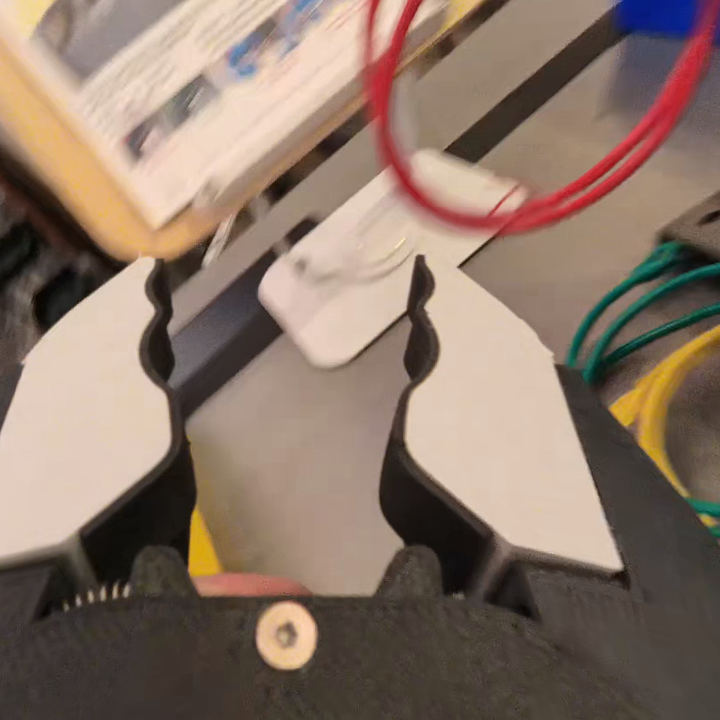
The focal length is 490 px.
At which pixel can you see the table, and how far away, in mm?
(294, 490), 369 mm

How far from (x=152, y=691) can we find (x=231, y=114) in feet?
1.068

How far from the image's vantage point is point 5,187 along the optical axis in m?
1.465

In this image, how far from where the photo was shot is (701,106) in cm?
40.0

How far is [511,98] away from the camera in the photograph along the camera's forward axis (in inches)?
19.57

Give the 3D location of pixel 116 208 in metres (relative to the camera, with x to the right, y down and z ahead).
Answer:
(-0.165, -0.103, 0.296)

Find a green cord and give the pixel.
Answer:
(685, 312)

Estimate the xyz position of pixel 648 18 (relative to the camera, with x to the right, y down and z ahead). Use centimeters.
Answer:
(26.0, -31.7, 45.1)

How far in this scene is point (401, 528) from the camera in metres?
0.081

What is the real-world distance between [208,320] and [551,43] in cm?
47.4

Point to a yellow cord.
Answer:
[653,411]

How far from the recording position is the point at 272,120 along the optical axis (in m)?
0.298

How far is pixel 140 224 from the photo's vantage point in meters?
0.299

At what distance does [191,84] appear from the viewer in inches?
11.65

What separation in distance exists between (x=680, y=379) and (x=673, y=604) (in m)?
0.284

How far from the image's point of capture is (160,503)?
7.0 centimetres

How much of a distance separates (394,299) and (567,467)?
0.345 metres
